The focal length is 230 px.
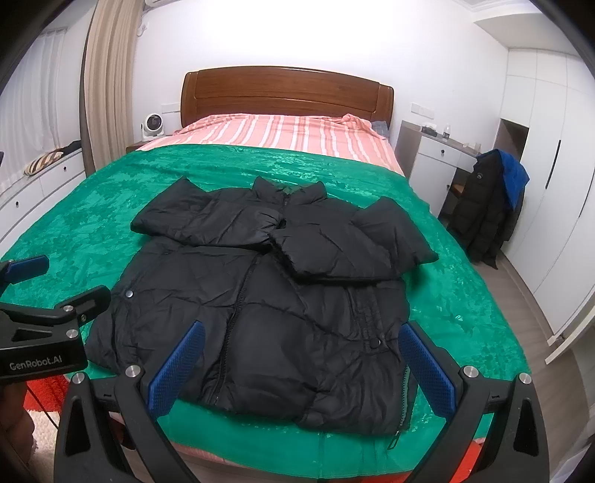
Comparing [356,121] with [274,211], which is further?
[356,121]

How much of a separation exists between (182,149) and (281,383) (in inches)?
48.00

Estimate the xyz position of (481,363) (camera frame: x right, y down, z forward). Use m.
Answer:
(0.333, 0.200, 0.295)

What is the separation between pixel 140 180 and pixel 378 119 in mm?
1852

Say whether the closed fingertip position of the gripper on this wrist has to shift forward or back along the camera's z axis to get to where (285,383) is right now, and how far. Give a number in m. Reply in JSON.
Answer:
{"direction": "forward", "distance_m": 0.085}

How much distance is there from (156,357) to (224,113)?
2156mm

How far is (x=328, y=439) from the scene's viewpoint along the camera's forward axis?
20.9cm

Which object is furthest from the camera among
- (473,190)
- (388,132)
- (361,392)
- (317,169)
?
(388,132)

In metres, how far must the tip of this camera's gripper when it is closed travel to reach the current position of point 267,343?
0.128

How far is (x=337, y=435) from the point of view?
0.701 ft

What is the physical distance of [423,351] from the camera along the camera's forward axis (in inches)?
3.30

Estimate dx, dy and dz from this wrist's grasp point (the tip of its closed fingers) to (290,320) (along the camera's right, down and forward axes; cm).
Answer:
(-1.3, 4.2, 14.3)

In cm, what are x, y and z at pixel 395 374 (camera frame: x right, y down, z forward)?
(11.8, 15.0, 24.6)

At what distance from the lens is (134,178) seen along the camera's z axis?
720 mm

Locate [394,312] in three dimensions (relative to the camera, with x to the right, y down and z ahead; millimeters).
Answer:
(144, 88, 329)

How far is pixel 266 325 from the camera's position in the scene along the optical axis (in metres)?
0.254

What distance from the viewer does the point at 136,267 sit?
0.322 metres

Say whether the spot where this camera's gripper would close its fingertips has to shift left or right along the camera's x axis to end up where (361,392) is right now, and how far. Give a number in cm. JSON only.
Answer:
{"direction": "right", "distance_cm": 7.0}

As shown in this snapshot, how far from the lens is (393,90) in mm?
1540

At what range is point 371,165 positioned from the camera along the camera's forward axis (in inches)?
47.16

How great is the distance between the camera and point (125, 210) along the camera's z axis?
0.538 meters

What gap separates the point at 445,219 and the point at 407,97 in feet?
3.948

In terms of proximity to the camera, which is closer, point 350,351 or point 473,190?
point 350,351

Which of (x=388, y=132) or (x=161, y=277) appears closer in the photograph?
(x=161, y=277)

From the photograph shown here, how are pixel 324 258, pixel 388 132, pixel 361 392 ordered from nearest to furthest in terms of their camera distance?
pixel 361 392, pixel 324 258, pixel 388 132

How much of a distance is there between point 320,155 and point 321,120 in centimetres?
66.6

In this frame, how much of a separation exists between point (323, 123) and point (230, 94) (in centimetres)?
87.3
